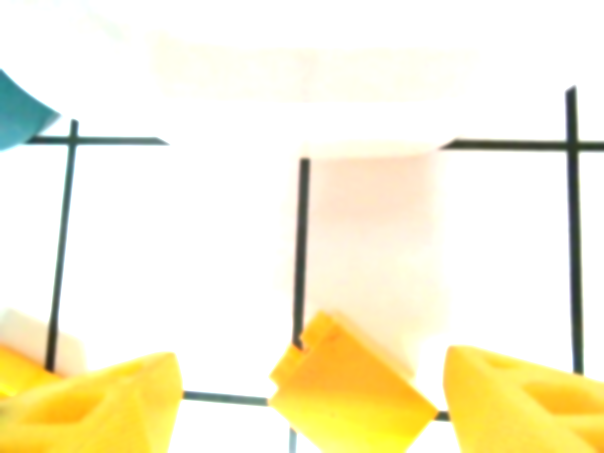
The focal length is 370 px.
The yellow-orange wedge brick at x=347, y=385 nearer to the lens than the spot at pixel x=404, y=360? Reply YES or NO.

YES.

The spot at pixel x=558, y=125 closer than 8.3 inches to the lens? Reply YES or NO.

YES.

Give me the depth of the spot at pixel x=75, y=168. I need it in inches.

6.1

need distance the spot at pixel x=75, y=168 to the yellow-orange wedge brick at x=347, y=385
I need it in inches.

5.4

